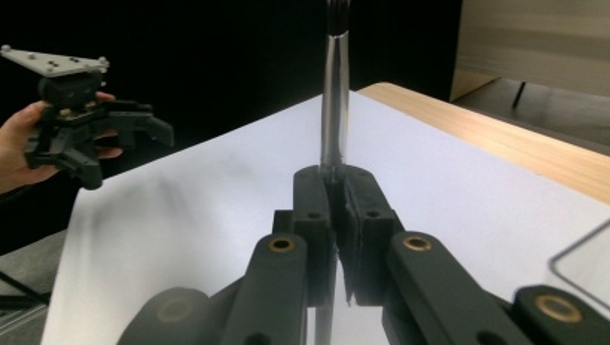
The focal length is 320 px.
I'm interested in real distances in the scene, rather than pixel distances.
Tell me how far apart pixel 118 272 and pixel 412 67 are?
1.300m

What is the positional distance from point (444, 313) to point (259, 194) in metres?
0.365

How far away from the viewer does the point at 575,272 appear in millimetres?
242

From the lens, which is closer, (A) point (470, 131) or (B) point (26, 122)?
(B) point (26, 122)

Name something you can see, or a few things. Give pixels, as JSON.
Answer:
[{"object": "pen", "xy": [335, 91]}]

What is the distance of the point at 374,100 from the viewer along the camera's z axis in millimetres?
558

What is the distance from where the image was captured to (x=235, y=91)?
103.3 centimetres

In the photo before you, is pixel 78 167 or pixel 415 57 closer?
pixel 78 167

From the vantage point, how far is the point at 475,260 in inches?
10.54

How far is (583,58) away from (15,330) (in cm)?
207.8

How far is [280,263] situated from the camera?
0.064 m

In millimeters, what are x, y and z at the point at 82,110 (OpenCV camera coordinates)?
(-247, -69, 356)

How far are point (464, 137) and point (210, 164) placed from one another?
0.373 m

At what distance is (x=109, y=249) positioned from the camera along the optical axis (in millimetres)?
381

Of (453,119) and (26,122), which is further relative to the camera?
(453,119)

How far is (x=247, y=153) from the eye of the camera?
1.644ft

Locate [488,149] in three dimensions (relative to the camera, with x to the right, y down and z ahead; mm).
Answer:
(238, -30, 418)

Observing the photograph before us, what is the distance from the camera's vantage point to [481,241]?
0.928 ft
